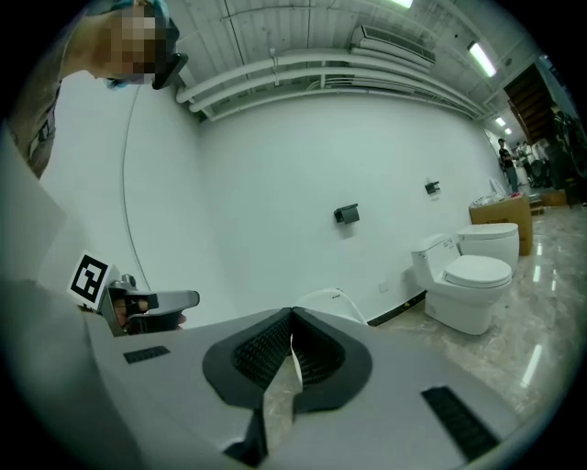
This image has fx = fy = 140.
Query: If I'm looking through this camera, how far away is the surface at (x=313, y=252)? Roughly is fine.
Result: About 109 cm.
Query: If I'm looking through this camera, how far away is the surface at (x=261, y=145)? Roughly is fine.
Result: About 118 cm.
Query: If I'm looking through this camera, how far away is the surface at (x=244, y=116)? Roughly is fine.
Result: About 123 cm.
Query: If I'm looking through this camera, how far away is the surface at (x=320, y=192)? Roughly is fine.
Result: About 112 cm.
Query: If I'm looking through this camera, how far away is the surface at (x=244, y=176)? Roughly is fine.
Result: About 116 cm.
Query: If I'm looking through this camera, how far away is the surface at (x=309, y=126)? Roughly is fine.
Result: About 118 cm.
